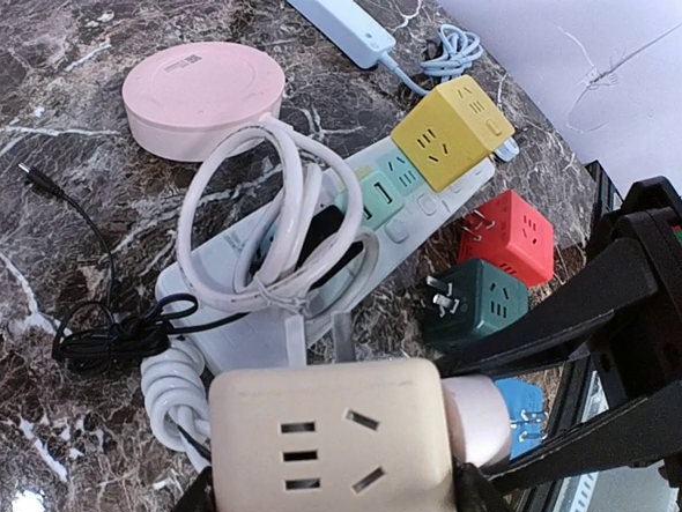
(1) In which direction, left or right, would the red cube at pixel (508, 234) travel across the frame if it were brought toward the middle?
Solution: Left.
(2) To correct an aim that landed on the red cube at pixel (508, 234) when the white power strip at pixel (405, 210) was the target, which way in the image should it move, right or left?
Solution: Left.
